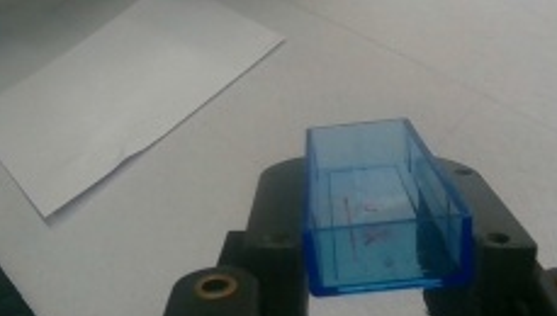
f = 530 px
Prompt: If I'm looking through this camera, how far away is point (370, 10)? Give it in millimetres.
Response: ~287 millimetres

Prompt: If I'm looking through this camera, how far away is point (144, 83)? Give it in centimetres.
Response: ~28.9 centimetres

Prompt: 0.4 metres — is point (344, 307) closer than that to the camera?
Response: yes

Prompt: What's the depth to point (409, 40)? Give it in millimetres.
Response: ~268 millimetres

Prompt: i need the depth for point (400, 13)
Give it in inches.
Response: ~11.1 inches

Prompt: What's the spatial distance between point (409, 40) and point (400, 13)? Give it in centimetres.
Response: ~2.2 centimetres

